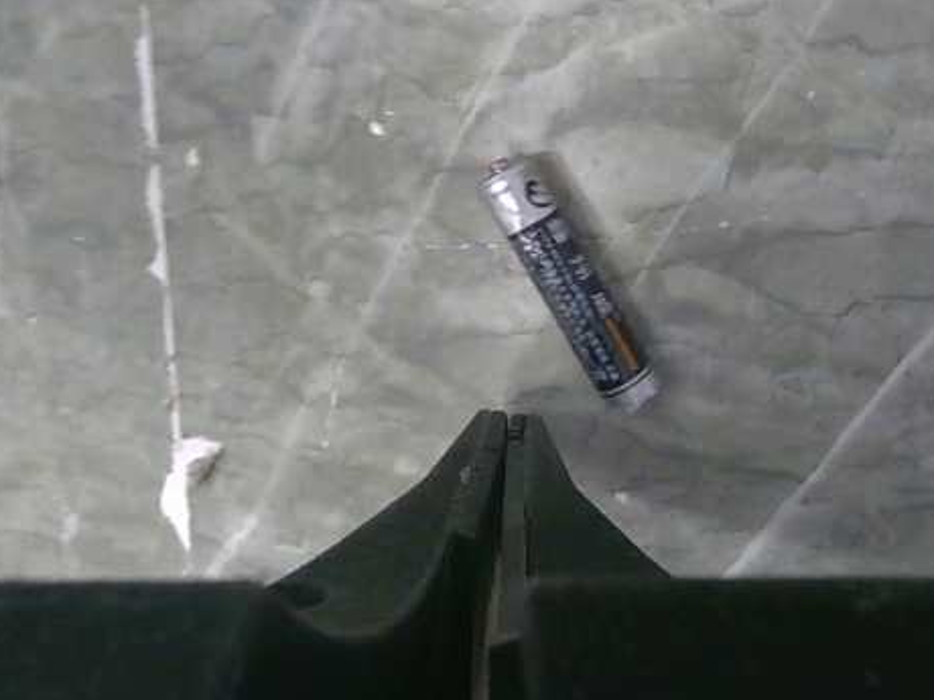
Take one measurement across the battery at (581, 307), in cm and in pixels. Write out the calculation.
True size ~ 4.4 cm
Edge pixels: (501, 161), (638, 409)
Size in pixels = sqrt((638 - 501)**2 + (409 - 161)**2) = 283 px
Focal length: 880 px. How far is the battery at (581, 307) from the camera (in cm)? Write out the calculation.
Depth = focal length * true size / size in pixels = 880 * 4.4 / 283 = 13.7 cm
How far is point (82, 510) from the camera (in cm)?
19.9
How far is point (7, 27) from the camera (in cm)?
15.4
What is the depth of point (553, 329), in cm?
14.7
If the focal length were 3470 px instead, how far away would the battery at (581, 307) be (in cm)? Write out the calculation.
Depth = focal length * true size / size in pixels = 3470 * 4.4 / 283 = 54.0 cm
